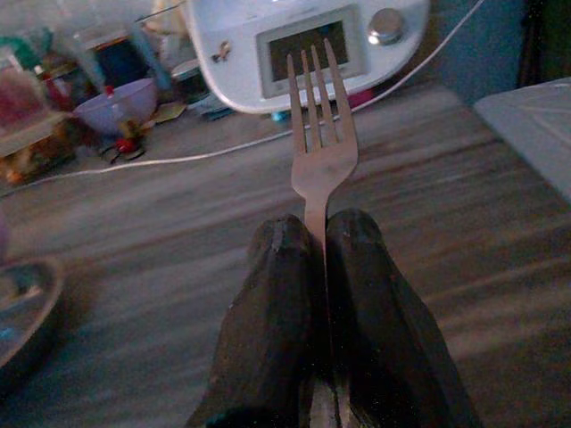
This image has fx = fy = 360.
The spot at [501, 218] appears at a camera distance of 18.7 centimetres.
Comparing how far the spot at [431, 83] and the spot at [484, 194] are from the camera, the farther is the spot at [431, 83].
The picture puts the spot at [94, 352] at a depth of 20.1 centimetres.
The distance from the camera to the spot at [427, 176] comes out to 23.9 centimetres.
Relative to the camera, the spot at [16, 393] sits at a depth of 19.5 centimetres.
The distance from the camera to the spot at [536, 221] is 17.7 centimetres.
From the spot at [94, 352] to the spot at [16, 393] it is 4.3 centimetres.
